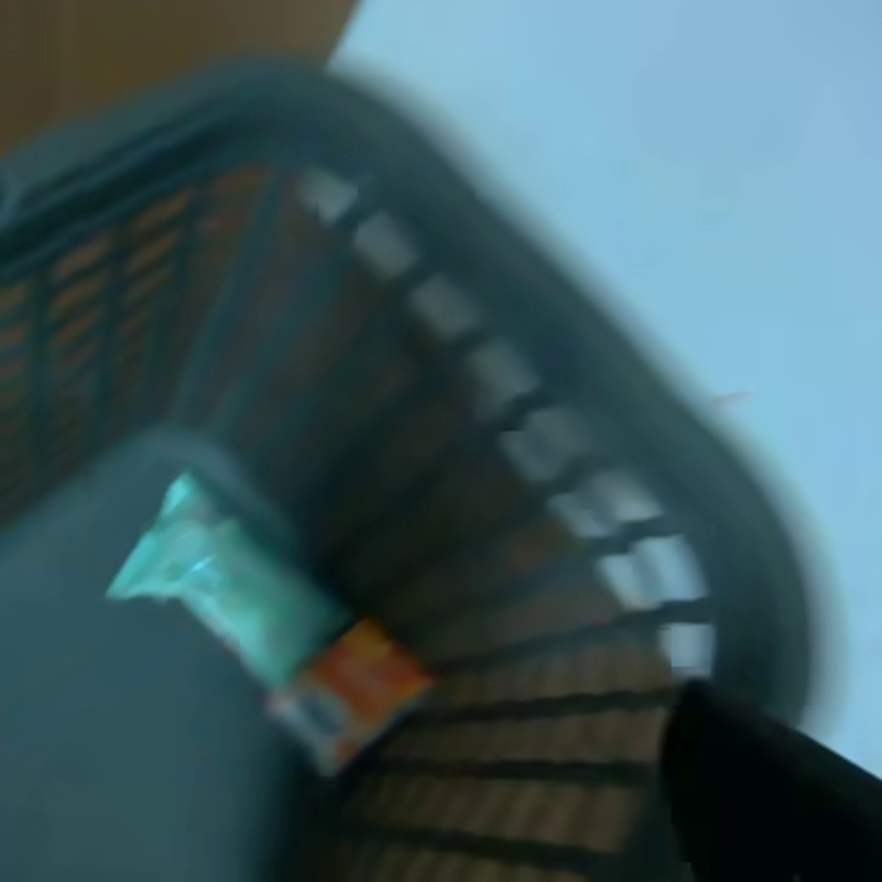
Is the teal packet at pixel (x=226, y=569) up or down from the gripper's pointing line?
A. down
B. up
A
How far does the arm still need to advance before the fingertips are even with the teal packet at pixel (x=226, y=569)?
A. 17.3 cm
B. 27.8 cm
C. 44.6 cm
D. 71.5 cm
B
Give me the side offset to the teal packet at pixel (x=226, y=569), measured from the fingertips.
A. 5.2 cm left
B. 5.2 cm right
A
